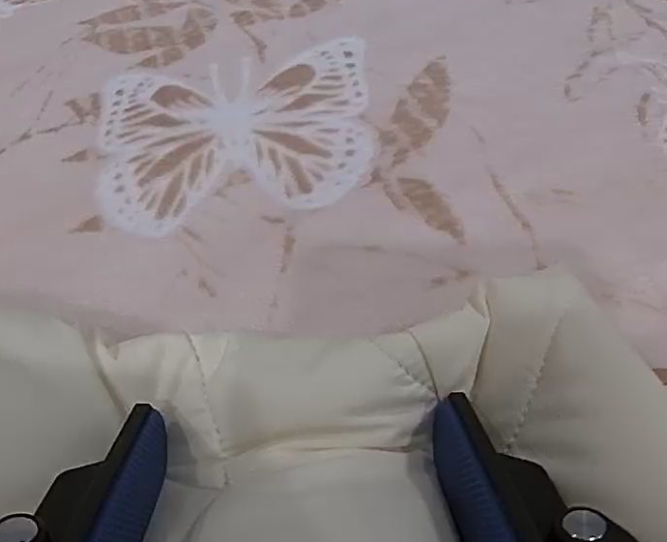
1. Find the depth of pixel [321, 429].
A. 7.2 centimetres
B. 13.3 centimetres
B
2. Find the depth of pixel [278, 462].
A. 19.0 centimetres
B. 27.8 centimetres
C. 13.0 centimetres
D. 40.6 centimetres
C
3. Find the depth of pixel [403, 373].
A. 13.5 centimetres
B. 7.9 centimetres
A
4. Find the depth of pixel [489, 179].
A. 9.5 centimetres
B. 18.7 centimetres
B
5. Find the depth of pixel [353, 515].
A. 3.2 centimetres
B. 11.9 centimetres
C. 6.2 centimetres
B
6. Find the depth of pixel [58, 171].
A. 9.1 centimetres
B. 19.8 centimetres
B
